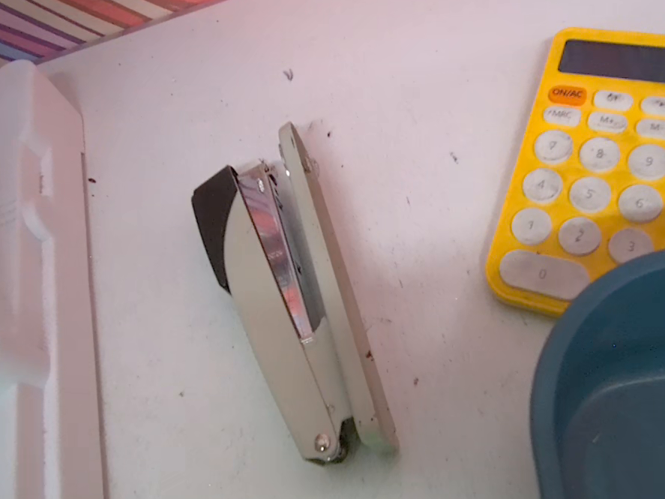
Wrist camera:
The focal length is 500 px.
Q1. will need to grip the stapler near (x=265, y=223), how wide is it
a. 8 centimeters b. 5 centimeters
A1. b

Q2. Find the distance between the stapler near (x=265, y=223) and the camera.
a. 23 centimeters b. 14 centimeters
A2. a

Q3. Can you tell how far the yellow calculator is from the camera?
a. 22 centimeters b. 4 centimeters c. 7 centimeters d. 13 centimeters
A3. a

